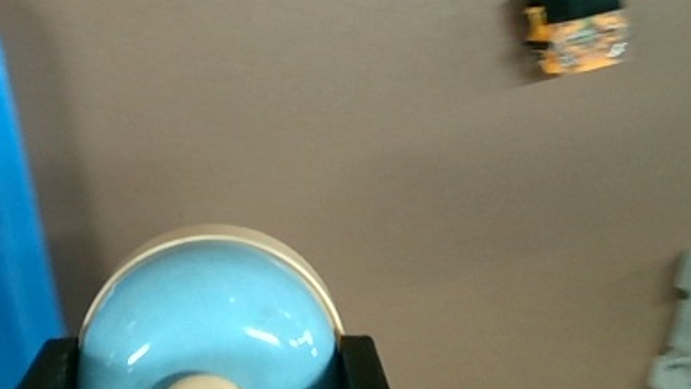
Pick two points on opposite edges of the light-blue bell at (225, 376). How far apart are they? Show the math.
True size ≈ 5.4 cm
Opposite edges: (80, 370), (336, 381)
Size in pixels = √((336 − 80)² + (381 − 370)²) = 256 px
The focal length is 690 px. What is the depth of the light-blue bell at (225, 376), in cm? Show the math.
Depth = focal length × true size ÷ size in pixels = 690 × 5.4 ÷ 256 = 14.6 cm
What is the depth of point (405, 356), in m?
0.33
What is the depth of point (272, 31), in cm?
31.3
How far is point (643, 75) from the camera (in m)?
0.33
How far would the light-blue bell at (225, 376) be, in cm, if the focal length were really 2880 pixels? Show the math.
Depth = focal length × true size ÷ size in pixels = 2880 × 5.4 ÷ 256 = 60.8 cm
